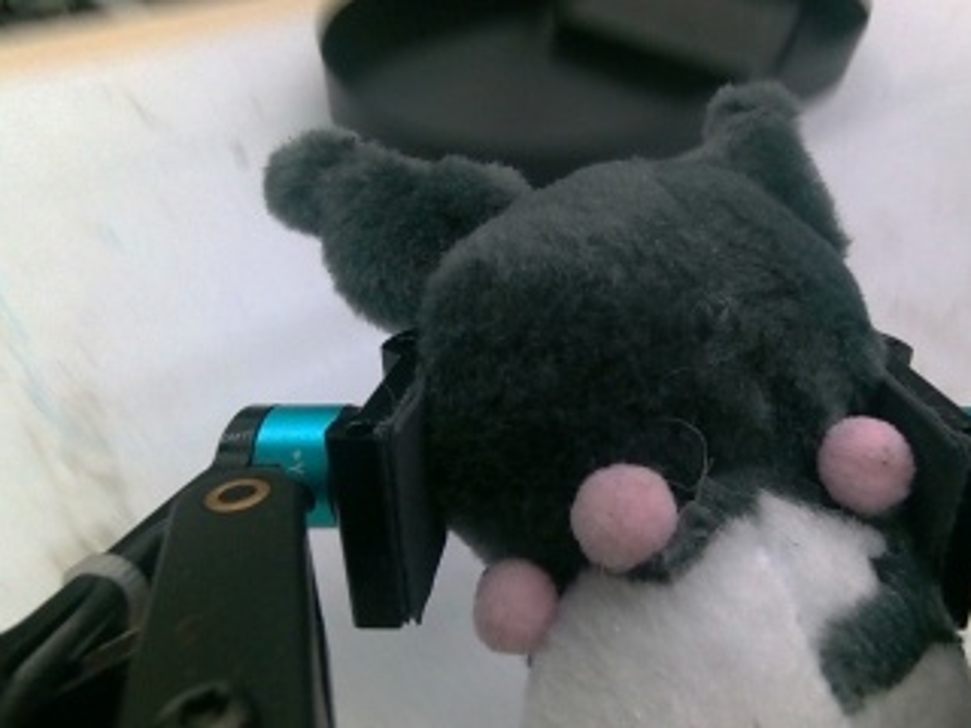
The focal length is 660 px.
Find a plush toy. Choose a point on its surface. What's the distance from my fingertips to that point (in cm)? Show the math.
Where the fingertips would meet: pixel (636, 407), depth ≈ 11.4 cm
Plush toy: pixel (672, 477), depth ≈ 7.8 cm
Ahead = object depth − fingertip depth = 7.8 − 11.4 = -3.6 cm
Right of the fingertips ≈ 0.1 cm
Down from the fingertips ≈ 0.6 cm
Straight-line distance = √(ahead² + right² + down²) = √((-3.6)² + 0.1² + 0.6²) = 3.7 cm
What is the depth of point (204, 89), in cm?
28.3
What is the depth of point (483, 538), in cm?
8.4
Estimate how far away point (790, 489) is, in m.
0.078
